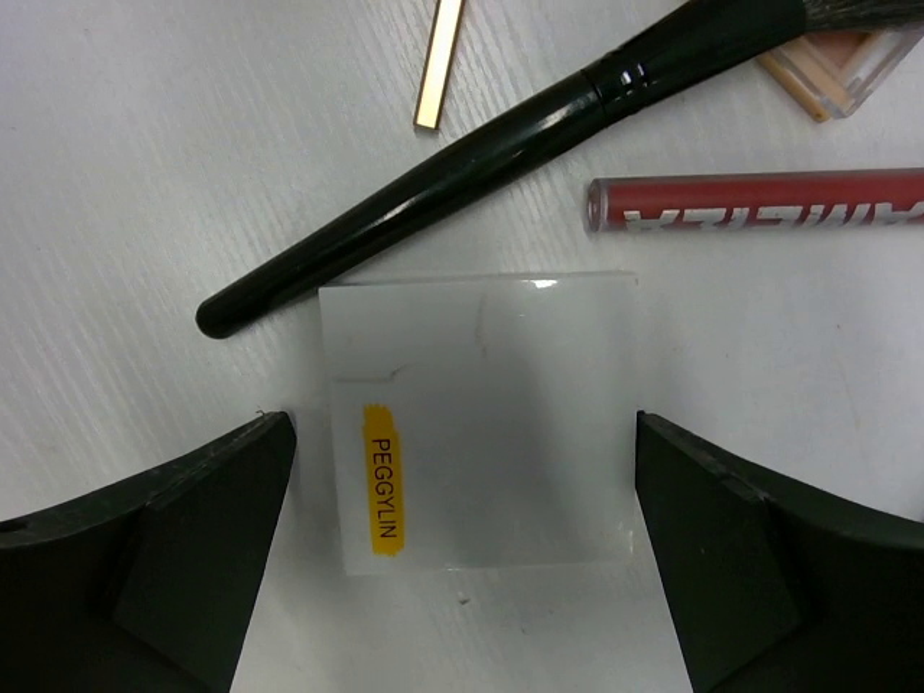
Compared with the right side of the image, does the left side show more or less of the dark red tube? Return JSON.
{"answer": "less"}

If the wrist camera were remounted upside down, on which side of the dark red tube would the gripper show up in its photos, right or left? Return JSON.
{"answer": "right"}

